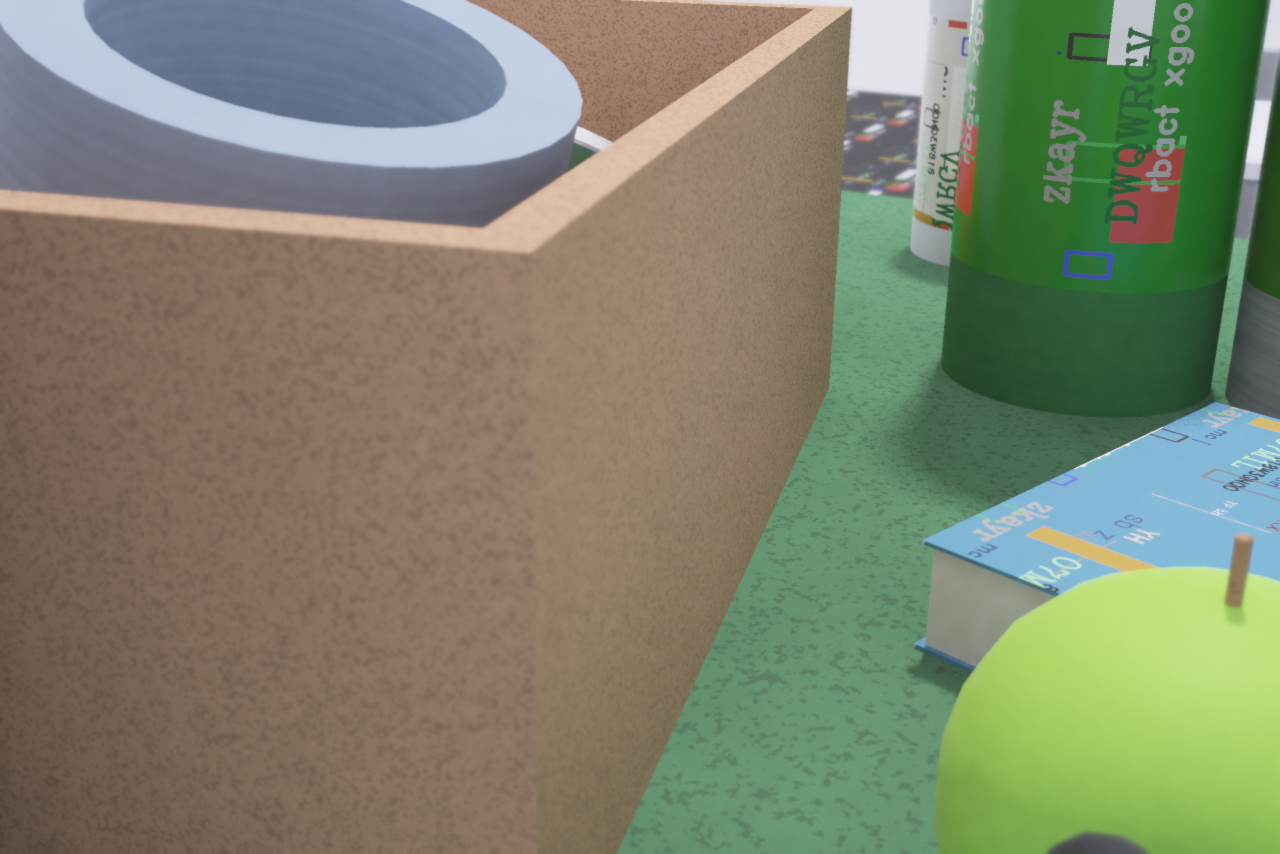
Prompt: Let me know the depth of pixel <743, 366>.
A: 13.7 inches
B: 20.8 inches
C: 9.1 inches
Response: A

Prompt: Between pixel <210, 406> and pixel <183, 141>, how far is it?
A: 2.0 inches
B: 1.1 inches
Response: A

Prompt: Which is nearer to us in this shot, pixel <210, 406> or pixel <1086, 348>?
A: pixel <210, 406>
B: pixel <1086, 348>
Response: A

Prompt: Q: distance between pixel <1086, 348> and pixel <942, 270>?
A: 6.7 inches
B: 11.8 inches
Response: A

